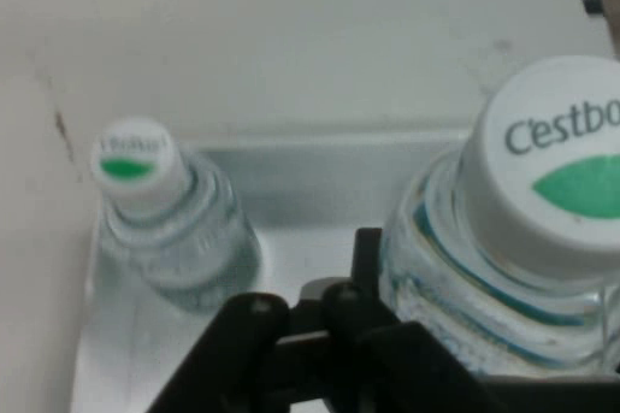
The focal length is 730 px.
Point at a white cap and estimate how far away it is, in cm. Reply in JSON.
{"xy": [140, 169], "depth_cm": 26.6}
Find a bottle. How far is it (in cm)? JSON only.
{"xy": [172, 219], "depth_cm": 29.5}
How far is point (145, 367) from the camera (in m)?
0.417
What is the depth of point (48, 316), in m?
0.431
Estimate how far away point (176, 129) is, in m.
0.480
